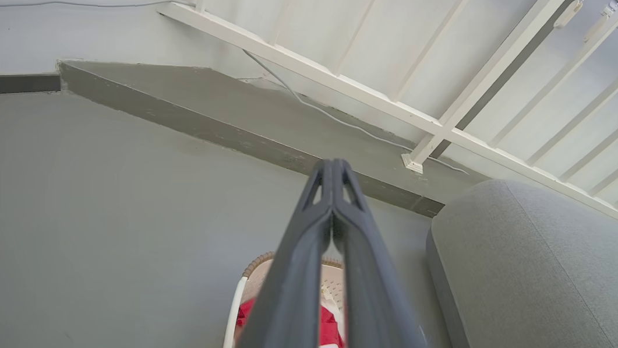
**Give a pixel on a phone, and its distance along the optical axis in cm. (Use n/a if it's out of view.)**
n/a

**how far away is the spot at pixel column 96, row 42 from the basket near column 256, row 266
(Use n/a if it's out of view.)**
approximately 63.4cm

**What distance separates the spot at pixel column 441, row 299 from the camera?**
approximately 65.4cm

